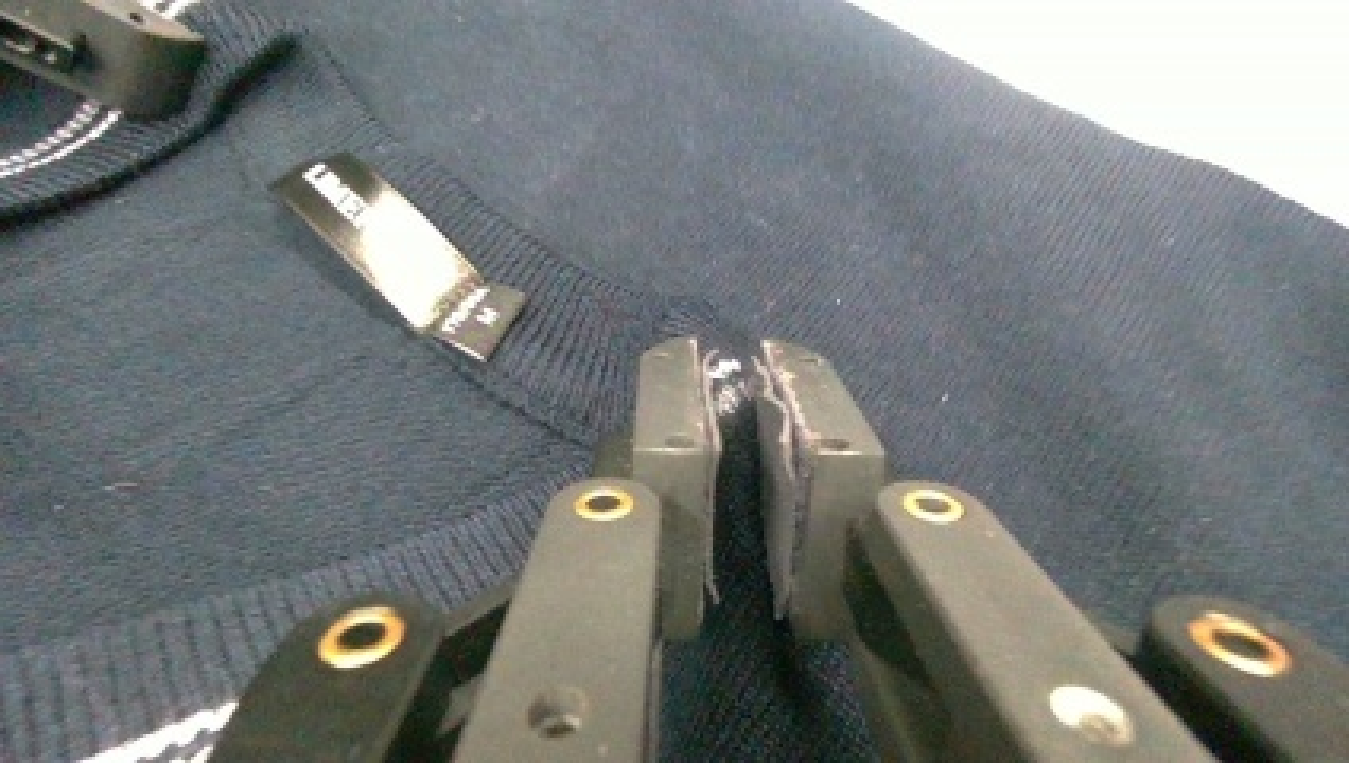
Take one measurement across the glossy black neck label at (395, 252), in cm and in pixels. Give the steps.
True size ≈ 1.8 cm
Opposite edges: (370, 283), (426, 217)
Size in the image = √((426 - 370)² + (283 - 217)²) = 87 px
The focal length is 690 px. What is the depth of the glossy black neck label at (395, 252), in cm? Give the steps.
Depth = focal length · true size / size in the image = 690 · 1.8 / 87 = 14.3 cm
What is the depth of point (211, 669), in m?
0.066
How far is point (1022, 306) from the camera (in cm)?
12.8
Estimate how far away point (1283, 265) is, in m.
0.125
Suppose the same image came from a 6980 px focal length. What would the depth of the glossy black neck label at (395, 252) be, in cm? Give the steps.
Depth = focal length · true size / size in the image = 6980 · 1.8 / 87 = 144.4 cm
